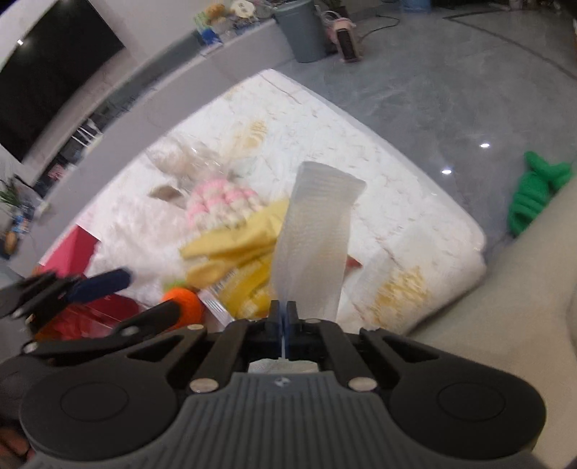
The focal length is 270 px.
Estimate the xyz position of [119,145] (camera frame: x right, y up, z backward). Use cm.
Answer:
(-106.4, 63.2, -144.5)

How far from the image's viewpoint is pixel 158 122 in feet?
4.781

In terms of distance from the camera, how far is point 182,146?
0.954 feet

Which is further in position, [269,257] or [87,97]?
[87,97]

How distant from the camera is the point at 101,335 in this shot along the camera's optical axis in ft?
0.853

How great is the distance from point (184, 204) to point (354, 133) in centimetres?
22.5

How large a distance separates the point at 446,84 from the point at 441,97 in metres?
0.121

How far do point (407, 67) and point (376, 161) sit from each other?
44.44 inches

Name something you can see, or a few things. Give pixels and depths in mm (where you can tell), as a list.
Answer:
- orange ball [184,303]
- green toy [534,195]
- white cloth [317,238]: 137 mm
- tabletop [397,173]: 260 mm

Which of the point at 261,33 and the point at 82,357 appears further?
the point at 261,33

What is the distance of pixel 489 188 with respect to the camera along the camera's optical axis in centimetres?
58.6

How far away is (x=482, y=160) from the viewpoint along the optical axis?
0.631 m

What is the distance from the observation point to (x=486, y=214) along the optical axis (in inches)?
22.16

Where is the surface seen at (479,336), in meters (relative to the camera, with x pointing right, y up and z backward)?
(0.161, -0.077, -0.170)

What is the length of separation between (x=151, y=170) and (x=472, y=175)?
82.8cm

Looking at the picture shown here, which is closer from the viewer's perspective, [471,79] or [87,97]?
[471,79]

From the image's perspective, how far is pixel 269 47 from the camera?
1347mm

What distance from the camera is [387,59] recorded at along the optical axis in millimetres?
1073
